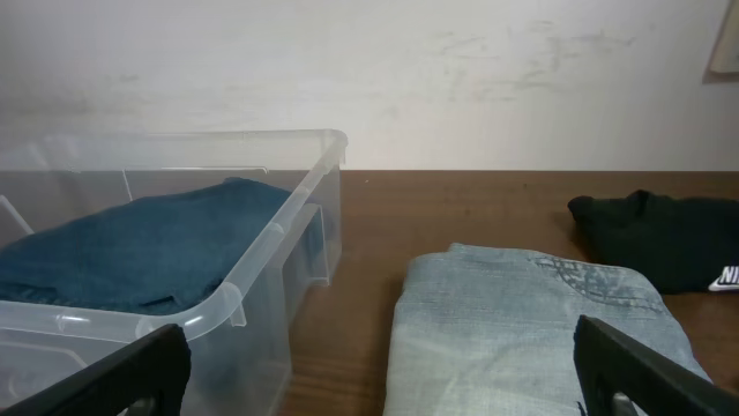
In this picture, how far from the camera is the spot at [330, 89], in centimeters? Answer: 59.1 centimeters
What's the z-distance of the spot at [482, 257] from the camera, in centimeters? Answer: 30.1 centimeters
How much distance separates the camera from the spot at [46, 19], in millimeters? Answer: 617 millimeters
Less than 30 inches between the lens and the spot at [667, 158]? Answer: Yep
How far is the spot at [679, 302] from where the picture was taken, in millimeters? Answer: 329 millimeters
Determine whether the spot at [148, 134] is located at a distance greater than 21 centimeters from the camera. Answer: Yep
